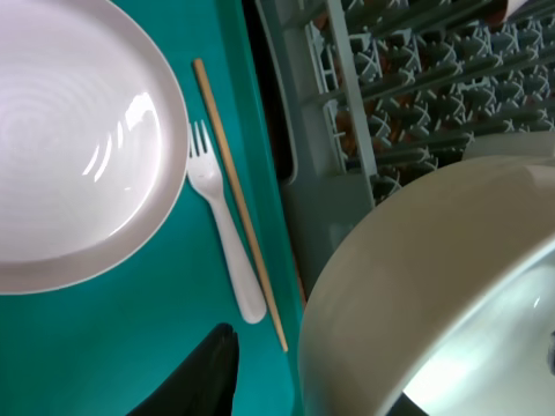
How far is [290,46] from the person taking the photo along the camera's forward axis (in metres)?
0.253

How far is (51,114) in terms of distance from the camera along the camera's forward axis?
0.232m

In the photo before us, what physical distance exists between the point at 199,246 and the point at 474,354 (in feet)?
0.645

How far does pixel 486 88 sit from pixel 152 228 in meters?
0.362

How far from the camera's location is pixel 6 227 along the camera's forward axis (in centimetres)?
22.3

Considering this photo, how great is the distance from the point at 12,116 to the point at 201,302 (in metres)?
0.172

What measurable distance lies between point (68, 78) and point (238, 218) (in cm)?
14.8

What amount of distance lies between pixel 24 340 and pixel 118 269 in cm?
6.7

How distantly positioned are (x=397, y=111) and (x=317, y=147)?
133 millimetres

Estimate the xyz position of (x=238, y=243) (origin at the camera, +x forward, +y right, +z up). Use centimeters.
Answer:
(28.6, -2.9, -2.7)

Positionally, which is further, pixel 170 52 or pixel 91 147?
pixel 170 52

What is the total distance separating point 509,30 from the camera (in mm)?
420

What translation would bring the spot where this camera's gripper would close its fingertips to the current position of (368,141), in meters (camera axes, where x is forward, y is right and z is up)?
(0.130, 0.054, 0.074)

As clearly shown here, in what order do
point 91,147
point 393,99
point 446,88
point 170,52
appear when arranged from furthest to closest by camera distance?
point 446,88
point 393,99
point 170,52
point 91,147

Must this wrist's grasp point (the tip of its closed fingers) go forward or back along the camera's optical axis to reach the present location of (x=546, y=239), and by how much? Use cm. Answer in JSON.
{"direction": "back", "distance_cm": 4.1}

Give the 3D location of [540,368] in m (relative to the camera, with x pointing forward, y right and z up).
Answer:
(0.127, 0.091, -0.055)

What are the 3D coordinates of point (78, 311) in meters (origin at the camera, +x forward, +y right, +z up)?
(0.246, -0.131, -0.068)

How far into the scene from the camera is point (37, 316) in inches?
9.27

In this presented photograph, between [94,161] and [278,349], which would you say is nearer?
[94,161]

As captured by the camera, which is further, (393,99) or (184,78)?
(393,99)

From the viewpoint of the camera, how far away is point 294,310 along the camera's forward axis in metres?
0.308

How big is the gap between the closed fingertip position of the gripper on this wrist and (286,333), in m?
0.230

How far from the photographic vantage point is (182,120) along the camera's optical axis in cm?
25.4

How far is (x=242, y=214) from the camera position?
29.1cm

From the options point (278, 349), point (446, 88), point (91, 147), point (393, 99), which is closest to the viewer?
point (91, 147)

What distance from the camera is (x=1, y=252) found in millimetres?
222

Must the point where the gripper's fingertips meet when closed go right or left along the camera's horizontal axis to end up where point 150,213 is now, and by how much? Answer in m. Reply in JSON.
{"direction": "left", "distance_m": 0.085}
